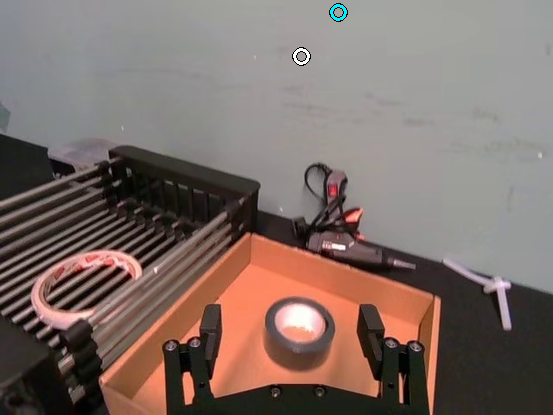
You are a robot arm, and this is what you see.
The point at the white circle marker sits 38.0 cm from the camera.
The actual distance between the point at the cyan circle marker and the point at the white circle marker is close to 5.8 cm.
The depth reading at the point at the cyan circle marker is 34.5 cm.
